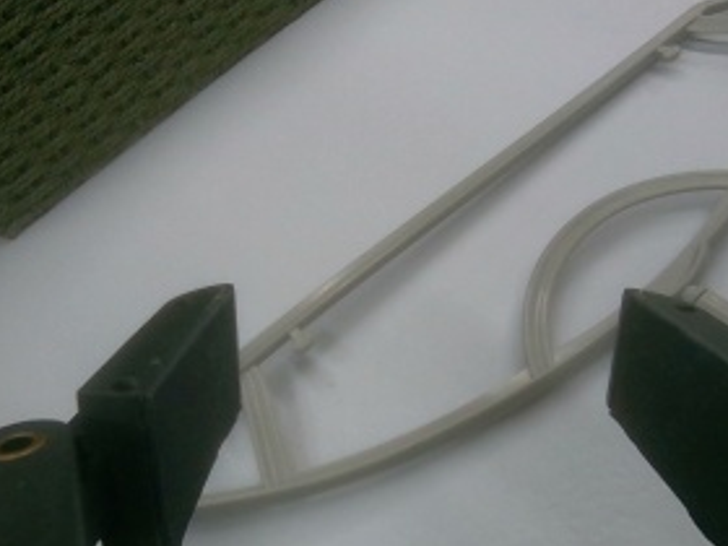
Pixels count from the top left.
Distance from camera: which is greater, the point at (607,79) or the point at (573,334)?
(A) the point at (607,79) (B) the point at (573,334)

A

the point at (336,490) or the point at (435,256) nearer to camera
(A) the point at (435,256) (B) the point at (336,490)

B

The point at (471,89) and the point at (136,113): which of them is farther from the lens?
(A) the point at (471,89) (B) the point at (136,113)

B

